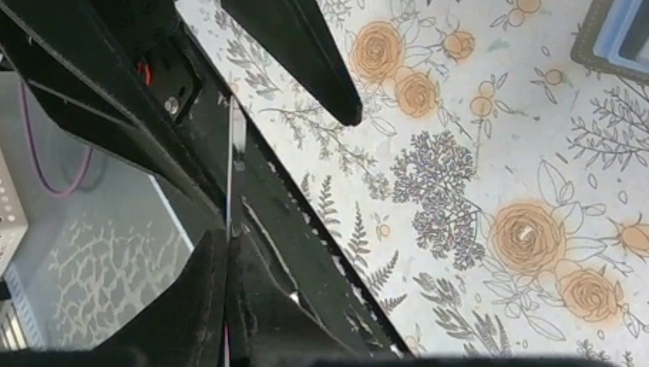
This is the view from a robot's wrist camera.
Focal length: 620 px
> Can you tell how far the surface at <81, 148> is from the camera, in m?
Roughly 0.657 meters
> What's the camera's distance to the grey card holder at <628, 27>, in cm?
Roughly 30.9 centimeters
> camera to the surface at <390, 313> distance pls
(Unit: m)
Roughly 0.417 meters
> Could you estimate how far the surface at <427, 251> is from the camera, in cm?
Roughly 39.7 centimeters
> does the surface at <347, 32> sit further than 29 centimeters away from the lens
Yes
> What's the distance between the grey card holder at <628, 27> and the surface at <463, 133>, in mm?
Roughly 101 millimeters
